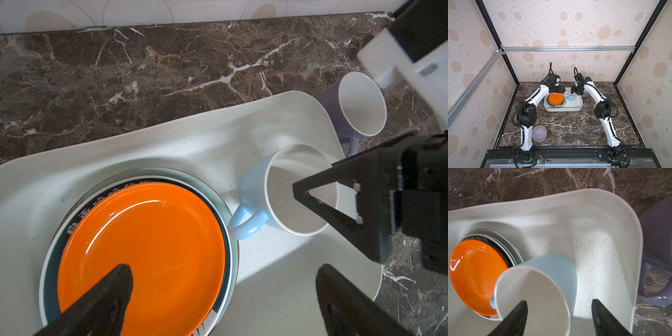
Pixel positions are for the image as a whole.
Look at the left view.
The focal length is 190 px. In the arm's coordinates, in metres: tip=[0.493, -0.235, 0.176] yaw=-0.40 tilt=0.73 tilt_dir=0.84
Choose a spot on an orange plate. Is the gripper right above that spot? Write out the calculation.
Orange plate: at (146, 247)
Where the gripper would land: (190, 242)
Offset right in the picture ≈ -0.045 m
Offset up in the picture ≈ -0.003 m
Picture right, in the arm's axes = (cos(yaw), sin(yaw)) = (cos(-0.40), sin(-0.40)) = (0.921, -0.389)
Picture up, in the arm's axes = (-sin(yaw), cos(yaw)) = (0.389, 0.921)
Move = offset right · picture right + offset up · picture up = -0.045 · (0.921, -0.389) + (-0.003) · (0.389, 0.921) = (-0.043, 0.015) m
Target = tip + move = (0.493, -0.235) + (-0.043, 0.015) = (0.450, -0.220) m
Length of the move = √((-0.043)² + 0.015²) = 0.046 m
Lined up (within 0.02 m)? 0.046 ≥ 0.02, so no
